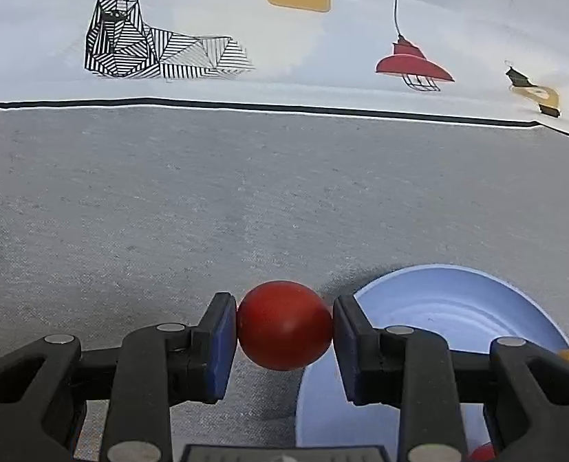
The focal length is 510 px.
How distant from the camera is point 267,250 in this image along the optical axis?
297 mm

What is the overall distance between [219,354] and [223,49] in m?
0.312

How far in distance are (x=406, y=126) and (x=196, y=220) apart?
0.189 meters

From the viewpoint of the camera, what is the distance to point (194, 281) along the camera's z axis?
0.273m

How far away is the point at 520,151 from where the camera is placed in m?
0.412

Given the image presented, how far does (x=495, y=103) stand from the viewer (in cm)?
43.4

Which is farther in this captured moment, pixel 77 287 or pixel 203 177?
pixel 203 177

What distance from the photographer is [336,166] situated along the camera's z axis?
344mm

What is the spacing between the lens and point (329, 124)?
36.3 centimetres

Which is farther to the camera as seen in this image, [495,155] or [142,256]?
[495,155]

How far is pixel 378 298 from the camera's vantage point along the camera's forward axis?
0.278m

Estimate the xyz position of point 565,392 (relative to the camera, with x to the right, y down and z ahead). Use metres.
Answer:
(0.051, 0.030, 0.080)

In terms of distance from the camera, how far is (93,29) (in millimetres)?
349

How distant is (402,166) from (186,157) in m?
0.155

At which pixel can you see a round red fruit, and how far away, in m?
(285,325), 0.147 m

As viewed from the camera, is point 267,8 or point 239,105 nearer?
point 239,105

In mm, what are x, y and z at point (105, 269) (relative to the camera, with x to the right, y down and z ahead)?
(-95, 22, 260)

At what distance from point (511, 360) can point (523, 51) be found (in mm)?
521

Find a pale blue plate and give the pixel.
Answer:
(460, 308)
